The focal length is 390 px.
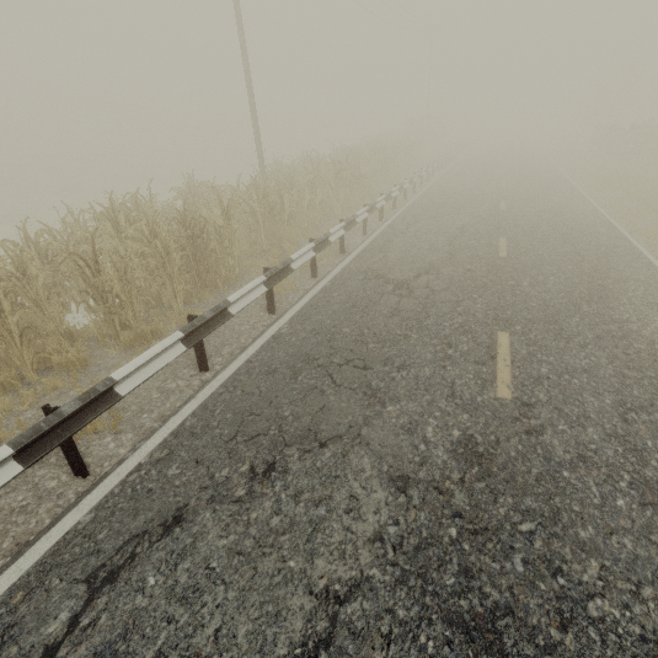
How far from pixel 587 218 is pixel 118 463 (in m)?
15.2

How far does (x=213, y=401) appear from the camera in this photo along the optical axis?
498 centimetres

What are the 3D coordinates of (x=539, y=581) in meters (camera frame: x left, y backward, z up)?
(-1.56, -2.77, -1.86)

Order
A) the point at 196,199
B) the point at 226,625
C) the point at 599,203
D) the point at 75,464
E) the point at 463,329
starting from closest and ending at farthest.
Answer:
the point at 226,625 → the point at 75,464 → the point at 463,329 → the point at 196,199 → the point at 599,203

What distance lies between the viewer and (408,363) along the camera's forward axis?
541cm

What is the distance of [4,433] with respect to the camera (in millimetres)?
4873

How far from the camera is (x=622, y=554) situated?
291 cm

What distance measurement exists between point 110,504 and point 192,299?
4997 millimetres

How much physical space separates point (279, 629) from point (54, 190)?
2904 cm

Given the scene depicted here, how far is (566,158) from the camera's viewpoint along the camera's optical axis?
3410 cm

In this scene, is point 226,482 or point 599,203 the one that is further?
point 599,203

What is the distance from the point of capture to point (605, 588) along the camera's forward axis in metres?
2.70

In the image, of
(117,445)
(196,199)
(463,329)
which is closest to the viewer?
(117,445)

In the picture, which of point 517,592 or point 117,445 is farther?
point 117,445

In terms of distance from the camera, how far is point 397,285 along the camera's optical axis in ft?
26.2

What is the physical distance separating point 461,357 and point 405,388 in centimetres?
114

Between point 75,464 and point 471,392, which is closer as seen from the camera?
point 75,464

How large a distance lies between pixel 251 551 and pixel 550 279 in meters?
7.74

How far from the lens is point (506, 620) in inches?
101

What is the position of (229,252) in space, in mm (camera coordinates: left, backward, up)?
(2185, -8968, 1685)

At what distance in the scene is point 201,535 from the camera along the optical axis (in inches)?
130
